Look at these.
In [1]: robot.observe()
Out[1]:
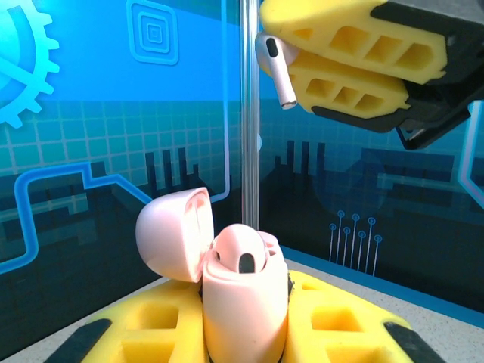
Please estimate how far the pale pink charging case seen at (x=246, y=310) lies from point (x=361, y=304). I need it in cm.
3 centimeters

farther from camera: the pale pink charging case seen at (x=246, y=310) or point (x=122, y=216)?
point (x=122, y=216)

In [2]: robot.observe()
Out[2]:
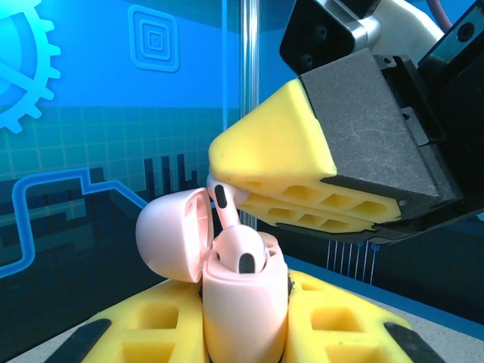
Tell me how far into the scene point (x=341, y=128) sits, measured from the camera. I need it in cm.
9 centimeters

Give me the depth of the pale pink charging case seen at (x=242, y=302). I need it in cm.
6 centimeters

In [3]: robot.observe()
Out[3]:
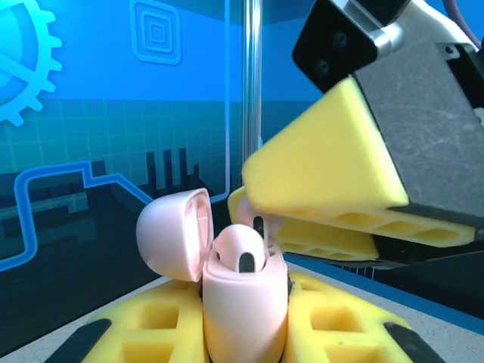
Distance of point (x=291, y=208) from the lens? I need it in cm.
7 centimeters

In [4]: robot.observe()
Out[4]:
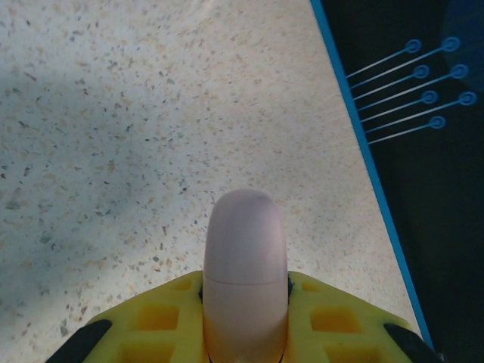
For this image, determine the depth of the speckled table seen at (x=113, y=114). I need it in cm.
15 centimeters

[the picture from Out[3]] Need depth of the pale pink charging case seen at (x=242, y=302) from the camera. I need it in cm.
6 centimeters

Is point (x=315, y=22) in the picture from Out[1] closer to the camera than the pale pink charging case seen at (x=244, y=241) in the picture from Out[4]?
no

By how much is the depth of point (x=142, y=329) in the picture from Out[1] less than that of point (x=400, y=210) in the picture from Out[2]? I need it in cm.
3 centimeters

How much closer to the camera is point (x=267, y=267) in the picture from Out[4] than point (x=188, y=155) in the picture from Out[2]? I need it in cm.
64 centimeters

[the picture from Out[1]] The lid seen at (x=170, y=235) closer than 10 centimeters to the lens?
yes

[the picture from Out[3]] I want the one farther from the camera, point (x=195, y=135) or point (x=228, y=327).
point (x=195, y=135)

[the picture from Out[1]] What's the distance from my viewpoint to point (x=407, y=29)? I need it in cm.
9 centimeters

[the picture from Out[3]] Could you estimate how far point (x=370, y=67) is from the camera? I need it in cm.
7 centimeters

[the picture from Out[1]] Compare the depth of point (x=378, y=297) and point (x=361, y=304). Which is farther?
point (x=378, y=297)

